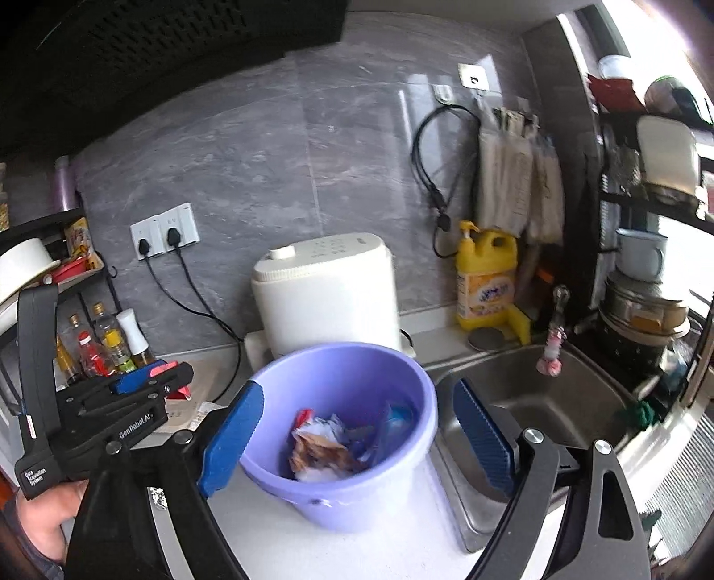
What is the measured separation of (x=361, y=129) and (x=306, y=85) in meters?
0.15

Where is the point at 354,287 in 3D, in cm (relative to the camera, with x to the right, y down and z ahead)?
(-0.3, -2.3, 33.4)

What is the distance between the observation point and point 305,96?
411 mm

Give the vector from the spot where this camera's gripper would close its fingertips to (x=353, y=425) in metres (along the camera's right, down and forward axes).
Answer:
(-0.006, 0.127, 0.220)

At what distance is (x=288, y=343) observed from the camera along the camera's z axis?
0.36m

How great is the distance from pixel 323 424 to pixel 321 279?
173mm

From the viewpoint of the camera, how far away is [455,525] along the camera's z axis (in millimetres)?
221

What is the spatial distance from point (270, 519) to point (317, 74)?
29.17 inches

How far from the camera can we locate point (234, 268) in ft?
1.73

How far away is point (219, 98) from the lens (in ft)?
1.25

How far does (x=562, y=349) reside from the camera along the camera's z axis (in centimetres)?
45.7

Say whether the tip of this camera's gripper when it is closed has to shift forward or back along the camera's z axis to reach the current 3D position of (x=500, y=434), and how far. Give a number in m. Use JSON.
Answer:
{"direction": "back", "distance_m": 0.056}

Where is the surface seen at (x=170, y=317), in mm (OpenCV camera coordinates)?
(-446, 29, 545)

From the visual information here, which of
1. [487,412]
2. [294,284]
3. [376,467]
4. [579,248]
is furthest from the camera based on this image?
[579,248]

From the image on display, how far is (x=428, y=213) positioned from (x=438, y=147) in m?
0.14

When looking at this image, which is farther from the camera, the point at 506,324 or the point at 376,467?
the point at 506,324

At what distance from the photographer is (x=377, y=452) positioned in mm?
259

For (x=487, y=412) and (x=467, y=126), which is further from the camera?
(x=467, y=126)

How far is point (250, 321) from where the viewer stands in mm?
578

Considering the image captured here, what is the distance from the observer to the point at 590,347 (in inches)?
16.05

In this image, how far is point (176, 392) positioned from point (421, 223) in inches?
20.37

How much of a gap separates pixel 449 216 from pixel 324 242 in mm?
275

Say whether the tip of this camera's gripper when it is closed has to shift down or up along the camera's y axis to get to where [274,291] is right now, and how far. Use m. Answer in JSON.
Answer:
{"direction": "up", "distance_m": 0.054}

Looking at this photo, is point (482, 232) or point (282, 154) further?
point (482, 232)

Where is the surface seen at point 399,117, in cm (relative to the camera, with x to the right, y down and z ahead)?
(8.5, -37.6, 44.8)

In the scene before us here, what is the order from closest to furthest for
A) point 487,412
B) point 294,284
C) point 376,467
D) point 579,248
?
point 487,412 < point 376,467 < point 294,284 < point 579,248

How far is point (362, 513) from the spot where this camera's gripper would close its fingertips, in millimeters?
168
